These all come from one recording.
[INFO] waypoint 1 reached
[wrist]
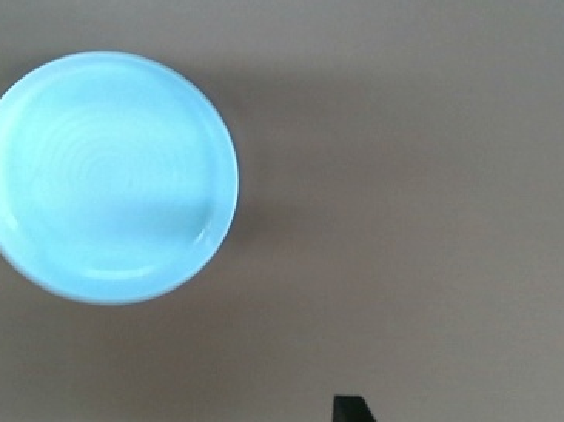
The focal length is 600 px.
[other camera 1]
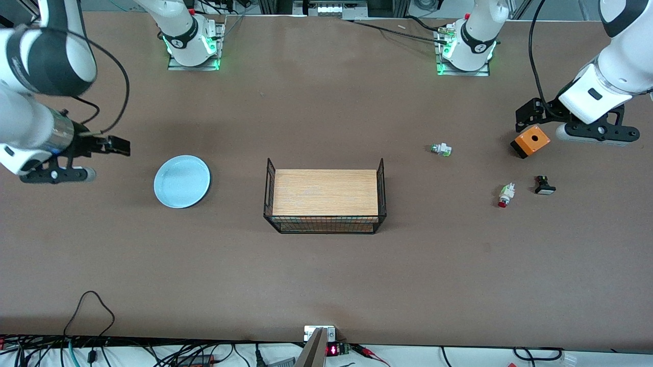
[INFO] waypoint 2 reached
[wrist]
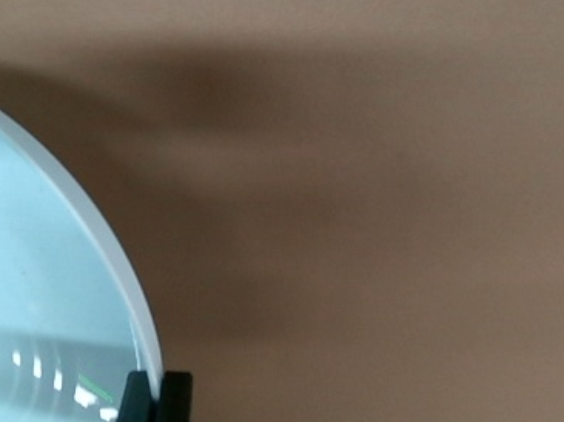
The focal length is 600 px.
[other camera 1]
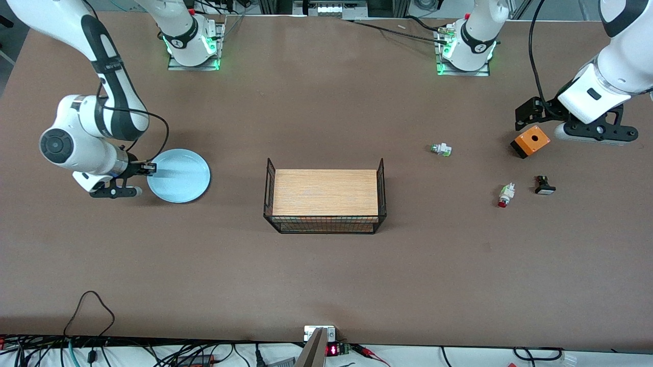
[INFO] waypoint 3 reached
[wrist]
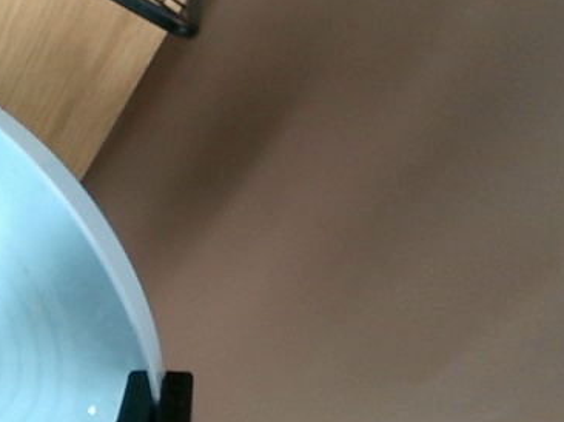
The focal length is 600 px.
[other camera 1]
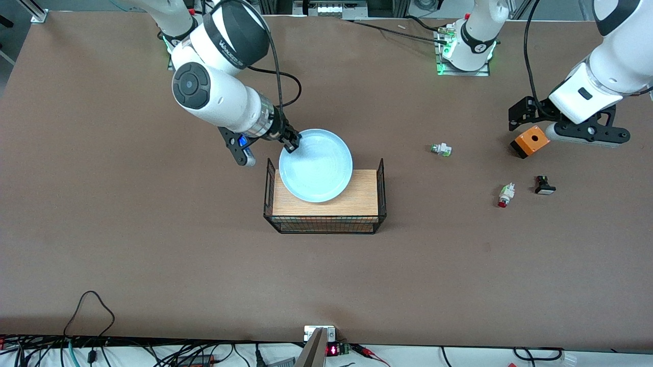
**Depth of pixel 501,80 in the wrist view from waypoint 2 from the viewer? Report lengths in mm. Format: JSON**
{"value_mm": 219}

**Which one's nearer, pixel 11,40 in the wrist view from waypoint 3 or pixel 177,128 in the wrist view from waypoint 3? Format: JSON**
{"value": "pixel 11,40 in the wrist view from waypoint 3"}

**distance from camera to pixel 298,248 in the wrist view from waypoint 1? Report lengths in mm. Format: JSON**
{"value_mm": 465}

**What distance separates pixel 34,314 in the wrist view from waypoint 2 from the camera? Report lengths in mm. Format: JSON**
{"value_mm": 174}

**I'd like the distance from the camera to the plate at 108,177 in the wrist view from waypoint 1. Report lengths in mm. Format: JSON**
{"value_mm": 423}

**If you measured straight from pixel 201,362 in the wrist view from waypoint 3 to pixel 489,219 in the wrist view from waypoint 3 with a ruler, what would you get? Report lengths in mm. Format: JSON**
{"value_mm": 273}

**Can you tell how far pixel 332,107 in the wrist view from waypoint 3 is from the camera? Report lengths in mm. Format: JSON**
{"value_mm": 417}

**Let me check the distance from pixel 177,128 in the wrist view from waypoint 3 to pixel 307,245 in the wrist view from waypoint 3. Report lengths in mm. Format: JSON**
{"value_mm": 142}

